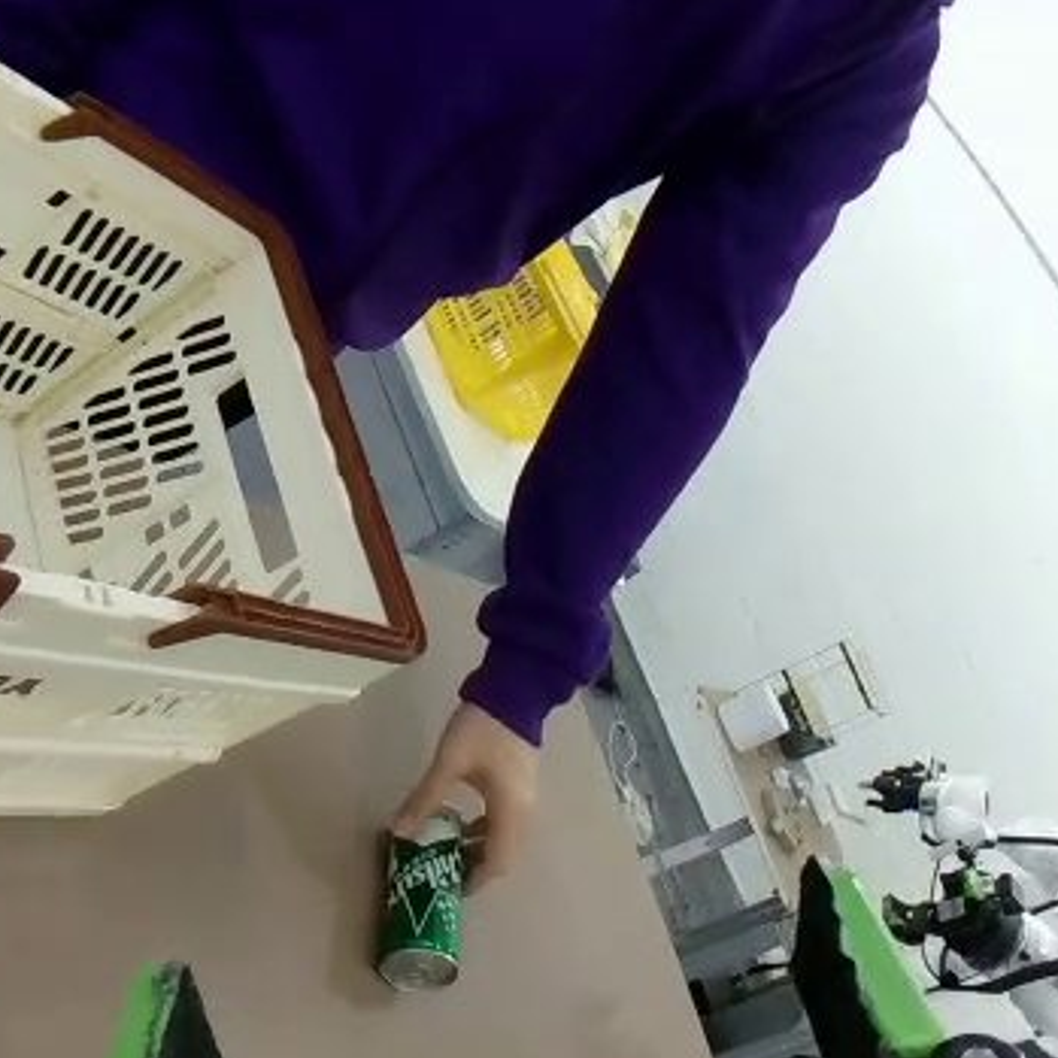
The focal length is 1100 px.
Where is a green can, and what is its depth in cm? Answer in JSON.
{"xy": [419, 947], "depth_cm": 67.2}
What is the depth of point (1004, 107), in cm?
365.3
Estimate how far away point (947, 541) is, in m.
3.891
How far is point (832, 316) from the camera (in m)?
4.077
